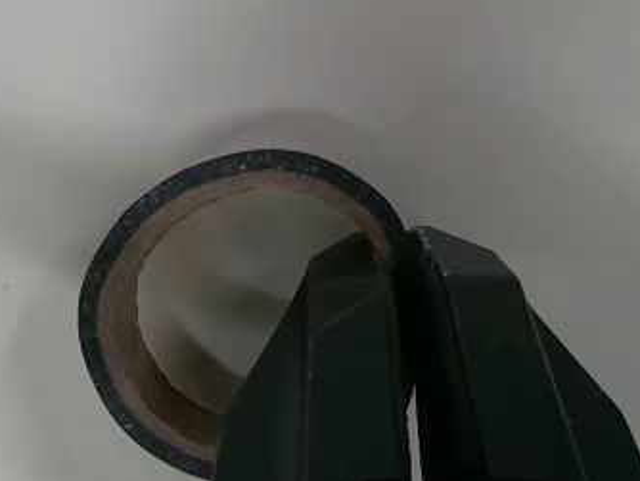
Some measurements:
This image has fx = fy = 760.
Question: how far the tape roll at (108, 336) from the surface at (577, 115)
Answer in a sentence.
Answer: They're about 7 centimeters apart.

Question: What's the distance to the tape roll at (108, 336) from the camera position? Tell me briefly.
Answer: About 9 centimeters from the camera.

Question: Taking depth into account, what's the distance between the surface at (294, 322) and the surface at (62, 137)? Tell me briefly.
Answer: ~5 centimeters

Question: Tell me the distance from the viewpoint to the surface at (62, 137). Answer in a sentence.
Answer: It's about 10 centimeters away.

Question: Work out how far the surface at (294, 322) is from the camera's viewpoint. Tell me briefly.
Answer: Roughly 8 centimeters from the viewpoint.

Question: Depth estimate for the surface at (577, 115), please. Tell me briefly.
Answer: Depth: 10 centimeters.

